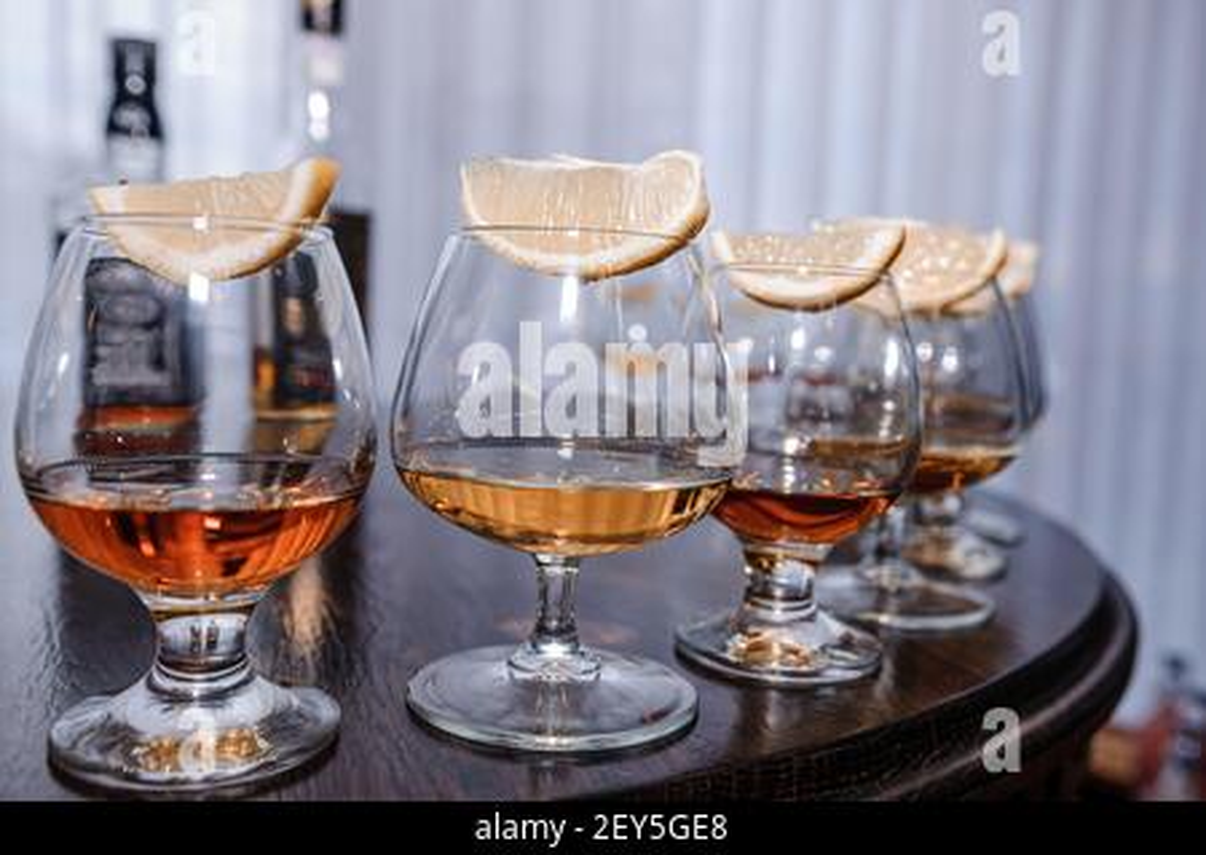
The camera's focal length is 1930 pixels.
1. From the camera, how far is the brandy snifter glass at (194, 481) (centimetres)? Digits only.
43.7
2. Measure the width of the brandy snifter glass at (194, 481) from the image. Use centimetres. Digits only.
7.6
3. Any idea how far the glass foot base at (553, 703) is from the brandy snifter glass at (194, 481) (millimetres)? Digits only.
97
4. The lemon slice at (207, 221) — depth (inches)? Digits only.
16.3
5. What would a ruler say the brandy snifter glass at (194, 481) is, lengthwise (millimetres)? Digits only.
125
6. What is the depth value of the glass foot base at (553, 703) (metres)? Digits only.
0.449
